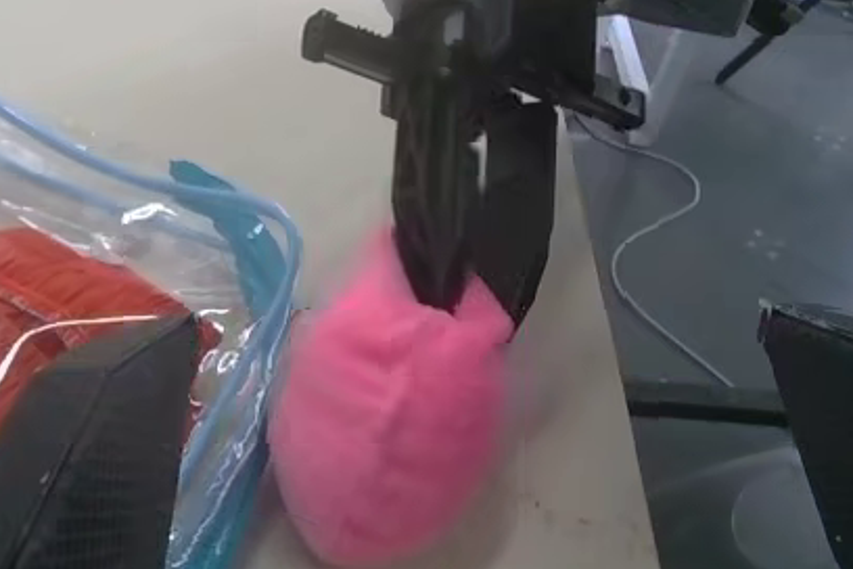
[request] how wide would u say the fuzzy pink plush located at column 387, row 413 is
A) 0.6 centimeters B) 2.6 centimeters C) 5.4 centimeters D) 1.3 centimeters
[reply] C) 5.4 centimeters
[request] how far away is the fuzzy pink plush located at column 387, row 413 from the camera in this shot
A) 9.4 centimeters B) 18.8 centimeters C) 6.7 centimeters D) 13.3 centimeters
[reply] B) 18.8 centimeters
